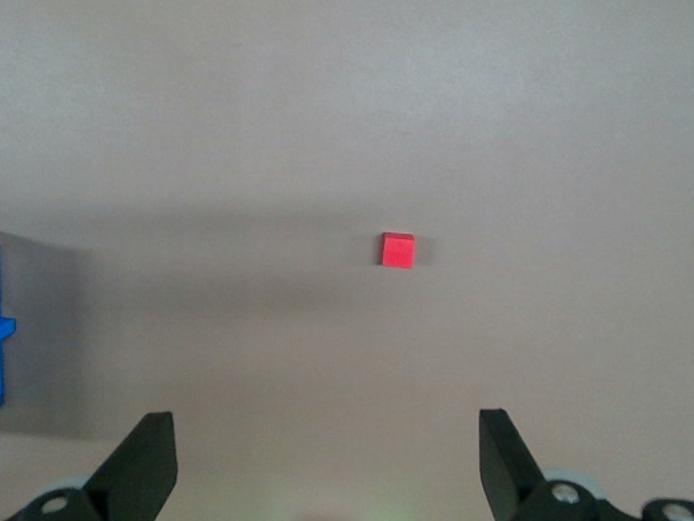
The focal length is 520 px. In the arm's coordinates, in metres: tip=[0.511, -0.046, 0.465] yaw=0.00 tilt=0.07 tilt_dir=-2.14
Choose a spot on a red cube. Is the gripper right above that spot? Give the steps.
Red cube: pixel (399, 245)
Going straight down, the gripper lands at: (363, 212)
Gap right in the picture ≈ 0.042 m
Gap up in the picture ≈ -0.034 m
Picture right, in the arm's axes = (cos(yaw), sin(yaw)) = (cos(0.00), sin(0.00)) = (1.000, 0.000)
Picture up, in the arm's axes = (-sin(yaw), cos(yaw)) = (0.000, 1.000)
Move = gap right * picture right + gap up * picture up = 0.042 * (1.000, 0.000) + (-0.034) * (0.000, 1.000) = (0.042, -0.034) m
Target = tip + move = (0.511, -0.046) + (0.042, -0.034) = (0.553, -0.080) m
Length of the move = sqrt(0.042^2 + (-0.034)^2) = 0.054 m
Lined up (within 0.02 m)? 0.054 >= 0.02, so no
